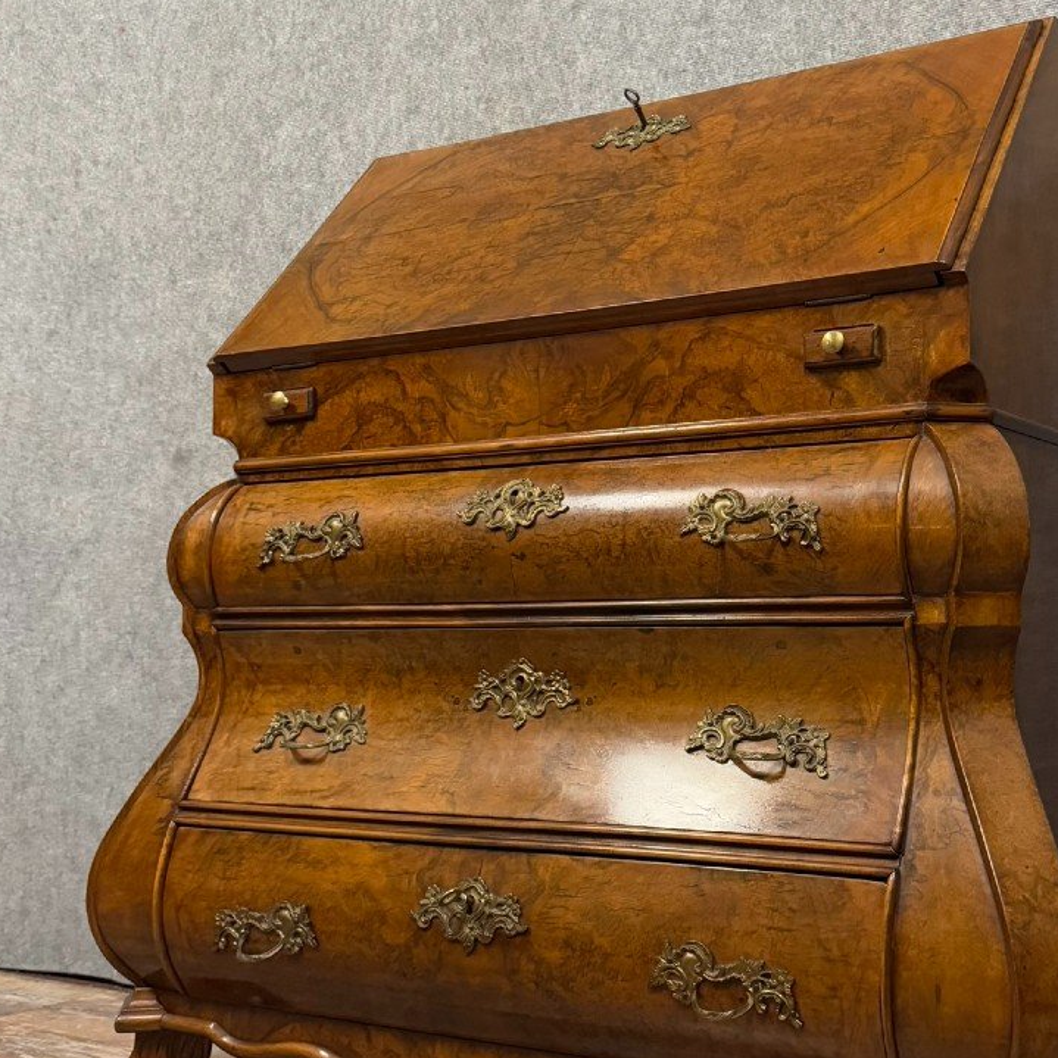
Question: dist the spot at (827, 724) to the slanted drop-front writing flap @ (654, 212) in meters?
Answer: 0.50 m

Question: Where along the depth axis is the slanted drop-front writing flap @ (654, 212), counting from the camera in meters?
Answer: 2.12 m

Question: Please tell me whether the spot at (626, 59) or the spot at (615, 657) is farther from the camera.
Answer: the spot at (626, 59)

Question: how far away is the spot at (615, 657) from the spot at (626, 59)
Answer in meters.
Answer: 0.95 m

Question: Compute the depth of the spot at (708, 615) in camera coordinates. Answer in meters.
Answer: 1.97 m

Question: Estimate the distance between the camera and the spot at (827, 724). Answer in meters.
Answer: 1.91 m

